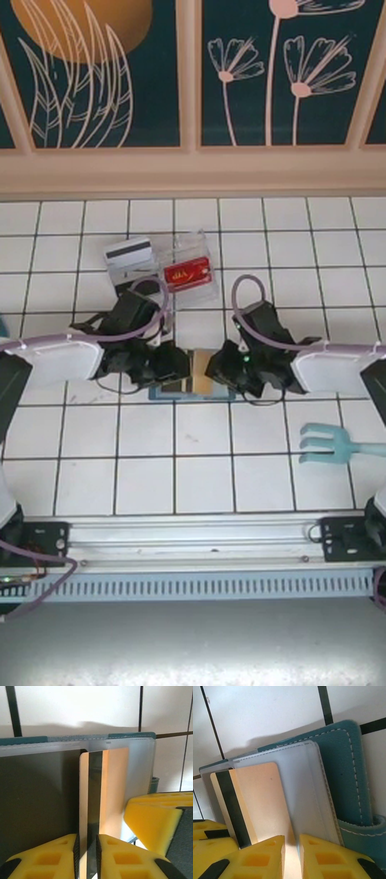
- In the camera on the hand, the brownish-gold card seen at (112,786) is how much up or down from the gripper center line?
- You need 0.025 m up.
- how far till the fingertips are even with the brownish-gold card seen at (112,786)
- The brownish-gold card seen at (112,786) is 0.023 m ahead.
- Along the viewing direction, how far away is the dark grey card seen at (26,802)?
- The dark grey card seen at (26,802) sits about 0.072 m away.
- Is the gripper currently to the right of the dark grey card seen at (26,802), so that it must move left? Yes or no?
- Yes.
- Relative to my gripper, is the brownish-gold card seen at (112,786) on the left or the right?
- The brownish-gold card seen at (112,786)? right.
